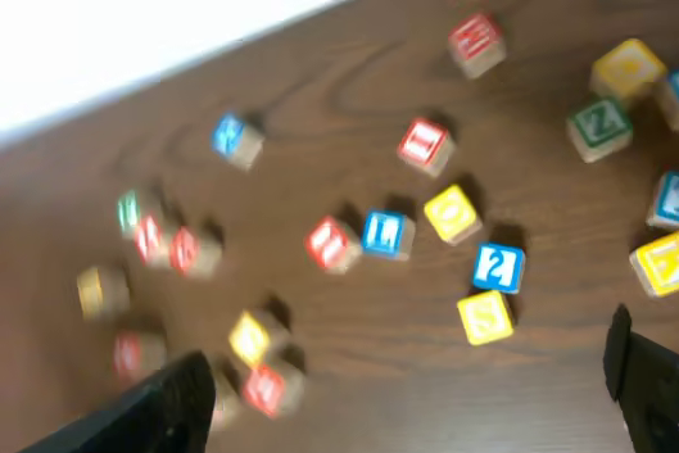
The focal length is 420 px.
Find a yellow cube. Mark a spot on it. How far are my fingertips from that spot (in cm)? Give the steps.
Where the fingertips would meet: at (401, 381), depth: about 9.5 cm
Yellow cube: at (448, 213), depth: about 30.1 cm
Forward = object depth - fingertip depth = 30.1 - 9.5 = 20.6 cm
Right of the fingertips: about 3.3 cm
Down from the fingertips: about -4.6 cm
Distance = sqrt(forward^2 + right^2 + down^2) = sqrt(20.6^2 + 3.3^2 + (-4.6)^2) = 21.4 cm
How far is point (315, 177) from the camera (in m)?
0.381
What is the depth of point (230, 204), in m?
0.409
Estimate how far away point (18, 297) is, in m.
0.503
